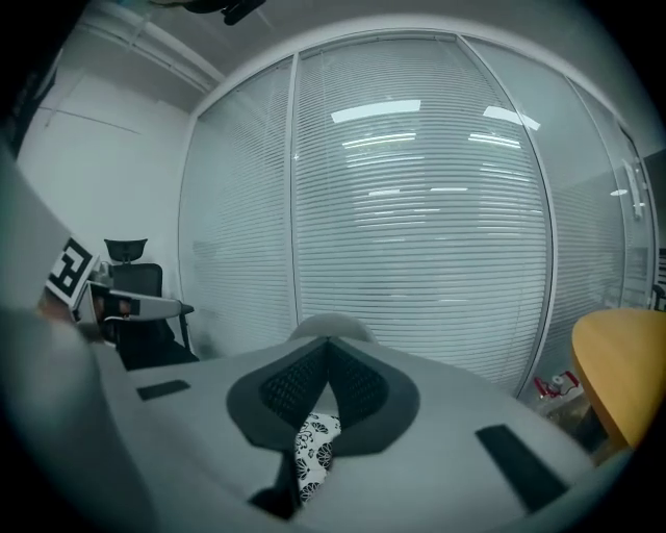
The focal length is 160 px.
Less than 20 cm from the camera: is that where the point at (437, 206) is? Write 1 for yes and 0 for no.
0
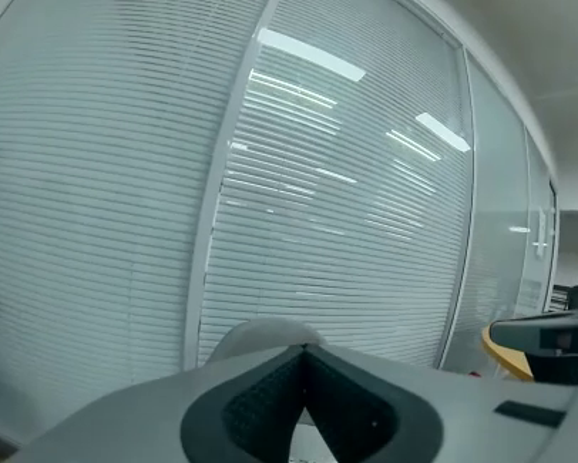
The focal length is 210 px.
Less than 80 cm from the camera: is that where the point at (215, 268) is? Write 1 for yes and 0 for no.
1
